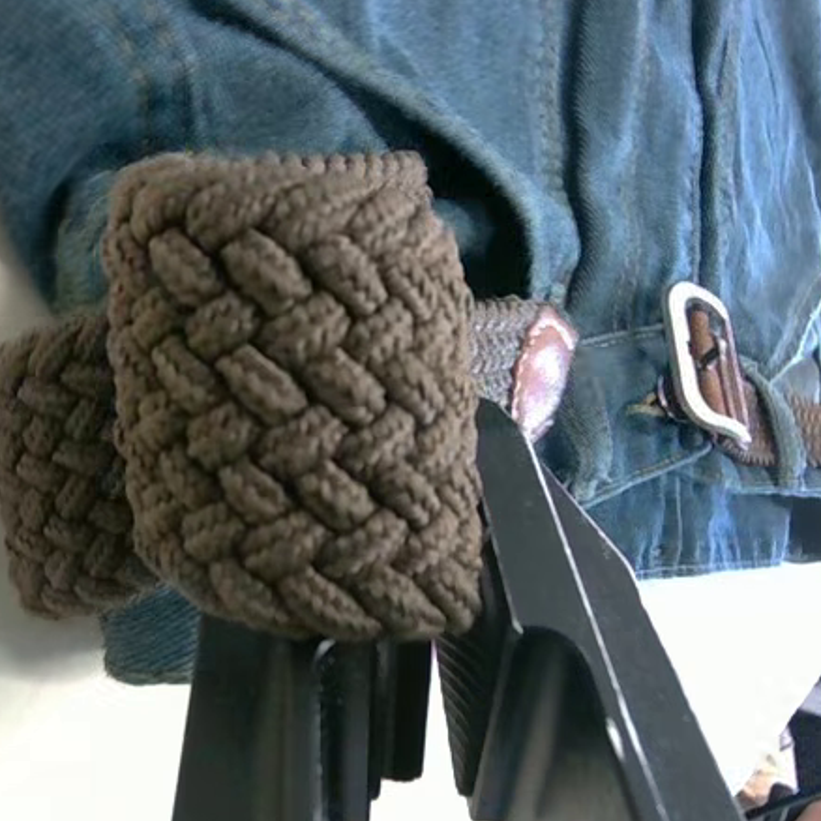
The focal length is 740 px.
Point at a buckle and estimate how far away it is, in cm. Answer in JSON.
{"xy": [700, 351], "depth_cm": 22.7}
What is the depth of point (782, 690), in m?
0.391
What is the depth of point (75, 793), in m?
0.128
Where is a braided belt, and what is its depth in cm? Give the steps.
Position in the image: (250, 439)
Edges: (276, 158), (276, 632)
Size in the image = 632 - 158 = 474 px
Real size ≈ 3.8 cm
Depth = focal length × real size / size in the image = 740 × 3.8 / 474 = 5.9 cm
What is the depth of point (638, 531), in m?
0.243
